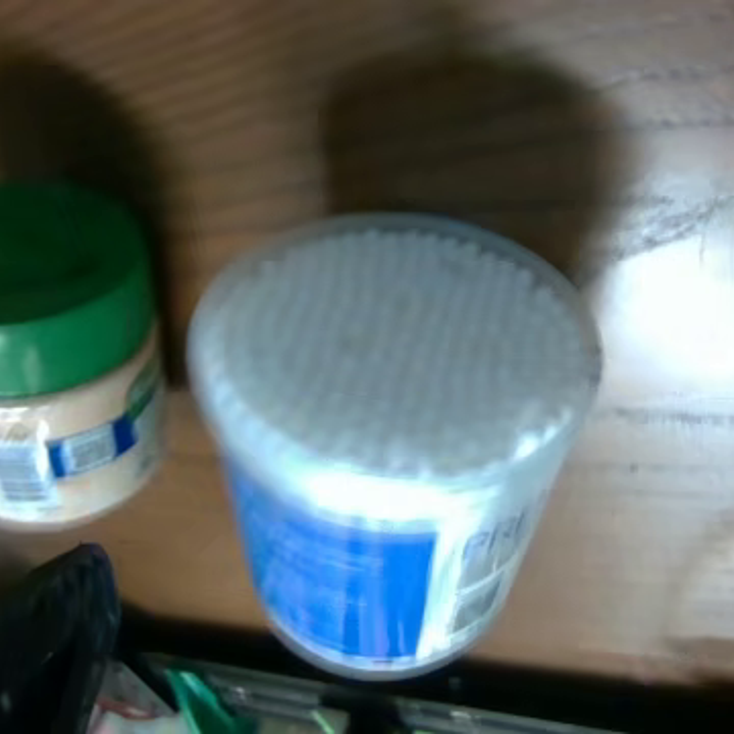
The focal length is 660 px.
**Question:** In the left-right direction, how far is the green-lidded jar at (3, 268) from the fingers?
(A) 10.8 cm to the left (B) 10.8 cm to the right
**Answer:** A

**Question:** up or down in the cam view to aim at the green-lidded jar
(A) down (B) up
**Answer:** B

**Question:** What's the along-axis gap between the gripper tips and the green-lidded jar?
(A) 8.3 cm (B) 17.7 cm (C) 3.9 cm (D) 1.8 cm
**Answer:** A

